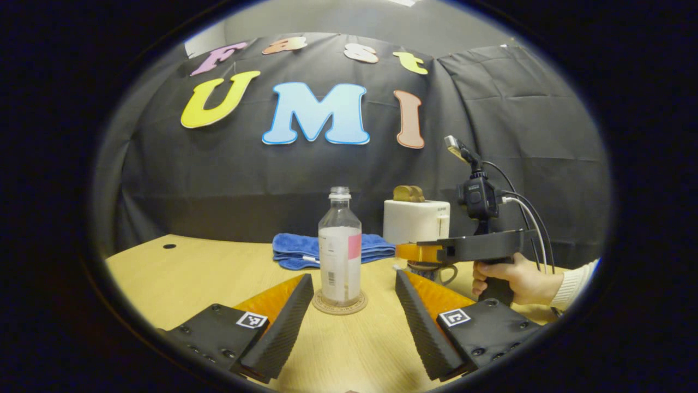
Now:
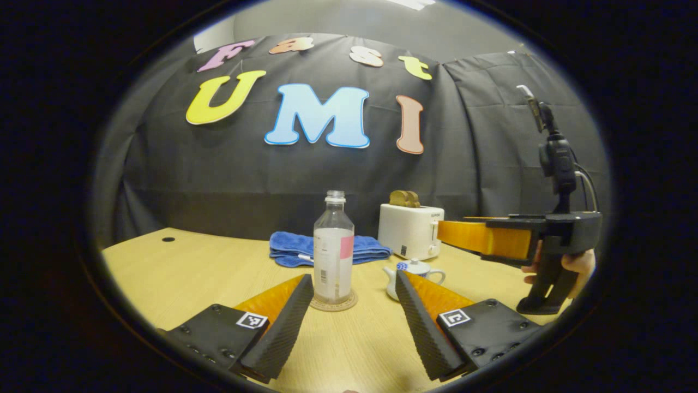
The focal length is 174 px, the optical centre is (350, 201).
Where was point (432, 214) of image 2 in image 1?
[438, 208]
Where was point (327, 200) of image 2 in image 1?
[331, 197]
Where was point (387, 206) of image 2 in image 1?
[391, 202]
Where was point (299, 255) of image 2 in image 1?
[303, 257]
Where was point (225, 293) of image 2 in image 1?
[229, 298]
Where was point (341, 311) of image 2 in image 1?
[351, 314]
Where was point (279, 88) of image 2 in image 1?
[274, 88]
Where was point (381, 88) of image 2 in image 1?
[378, 83]
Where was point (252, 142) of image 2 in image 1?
[249, 143]
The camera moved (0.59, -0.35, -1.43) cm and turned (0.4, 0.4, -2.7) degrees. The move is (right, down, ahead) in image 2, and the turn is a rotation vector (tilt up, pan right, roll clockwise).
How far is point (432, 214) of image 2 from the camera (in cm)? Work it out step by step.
Same point in image 1: (438, 208)
Lens distortion: too large to triangulate
Depth by eye ~ 43.8 cm
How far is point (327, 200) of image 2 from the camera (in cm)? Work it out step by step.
Same point in image 1: (331, 197)
Lens distortion: small
With the camera's turn undone = (331, 197) rotated by (-0.4, -0.4, 2.7) degrees = (330, 197)
Disparity in x = 330 - 327 = 3 px, too small to triangulate
Depth by eye ~ 25.0 cm
